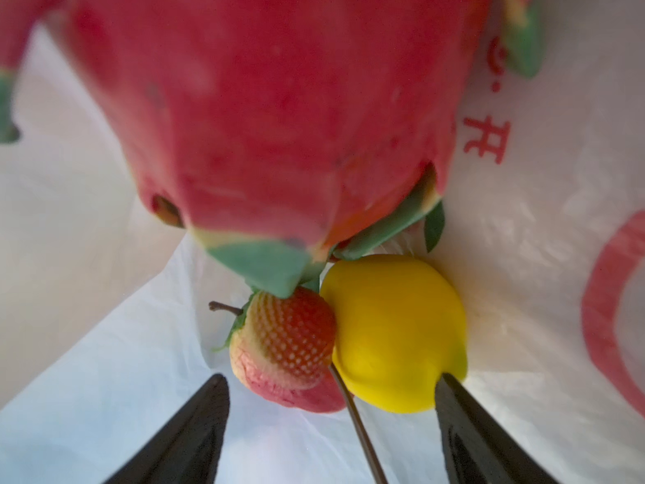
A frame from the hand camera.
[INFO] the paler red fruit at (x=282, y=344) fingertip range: 0.02 metres
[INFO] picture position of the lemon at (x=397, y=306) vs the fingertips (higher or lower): higher
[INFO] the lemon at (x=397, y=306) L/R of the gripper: right
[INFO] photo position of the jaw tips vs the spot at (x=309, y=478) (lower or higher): higher
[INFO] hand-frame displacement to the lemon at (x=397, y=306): right by 0.02 metres, then up by 0.02 metres, then forward by 0.02 metres
